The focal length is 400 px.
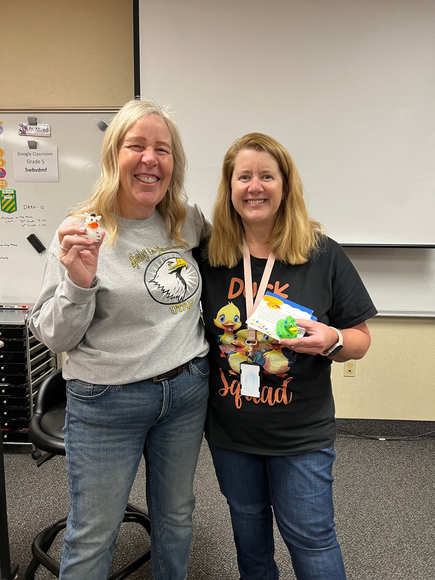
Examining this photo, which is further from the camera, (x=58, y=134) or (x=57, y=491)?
(x=58, y=134)

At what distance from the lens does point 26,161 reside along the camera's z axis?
2.77 meters

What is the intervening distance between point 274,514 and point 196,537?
2.06 ft

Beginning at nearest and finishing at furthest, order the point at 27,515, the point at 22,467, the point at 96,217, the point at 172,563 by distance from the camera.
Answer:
the point at 96,217 → the point at 172,563 → the point at 27,515 → the point at 22,467

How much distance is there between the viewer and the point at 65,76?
110 inches

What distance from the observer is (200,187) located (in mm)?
2607

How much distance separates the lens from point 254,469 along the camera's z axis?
1.23 m

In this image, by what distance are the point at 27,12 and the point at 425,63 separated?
105 inches

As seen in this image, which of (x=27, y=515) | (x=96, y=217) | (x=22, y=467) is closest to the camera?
(x=96, y=217)

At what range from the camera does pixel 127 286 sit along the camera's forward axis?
41.9 inches

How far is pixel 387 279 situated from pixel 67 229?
7.56ft

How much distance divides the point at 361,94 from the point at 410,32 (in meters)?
0.44

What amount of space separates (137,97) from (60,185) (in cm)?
87

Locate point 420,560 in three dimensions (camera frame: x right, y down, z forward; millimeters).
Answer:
(886, 1179, 1728)

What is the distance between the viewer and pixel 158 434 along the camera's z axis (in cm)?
118

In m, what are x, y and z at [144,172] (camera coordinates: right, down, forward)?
(-0.21, -0.33, 1.11)

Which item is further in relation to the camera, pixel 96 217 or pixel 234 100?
pixel 234 100

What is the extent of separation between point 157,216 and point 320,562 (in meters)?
1.11

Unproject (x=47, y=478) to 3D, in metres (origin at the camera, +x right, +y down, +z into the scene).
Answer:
(-0.98, 1.09, 2.29)

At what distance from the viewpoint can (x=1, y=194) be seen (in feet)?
9.16

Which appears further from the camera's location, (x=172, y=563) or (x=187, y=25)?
(x=187, y=25)

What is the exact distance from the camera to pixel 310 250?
121 centimetres

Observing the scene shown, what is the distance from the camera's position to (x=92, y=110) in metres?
2.70
